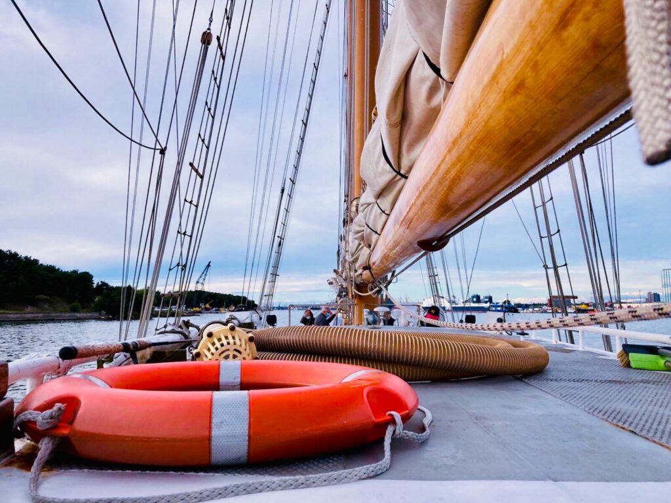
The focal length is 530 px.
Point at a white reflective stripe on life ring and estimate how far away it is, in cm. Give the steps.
Position in the image: (229, 427)
Endpoints: (227, 464), (231, 391)
Apparent span = √((231 - 227)² + (464 - 391)²) = 73 px
Real span ≈ 12.4 cm
Distance from the camera = focal length × real span / apparent span = 530 × 12.4 / 73 = 90.0 cm
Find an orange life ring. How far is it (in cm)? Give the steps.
Position in the image: (221, 410)
Endpoints: (19, 410), (415, 403)
Apparent span = √((415 - 19)² + (410 - 403)²) = 396 px
Real span ≈ 69.4 cm
Distance from the camera = focal length × real span / apparent span = 530 × 69.4 / 396 = 92.9 cm
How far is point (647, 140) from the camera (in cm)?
34.8
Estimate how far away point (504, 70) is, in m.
0.683
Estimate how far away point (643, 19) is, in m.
0.356
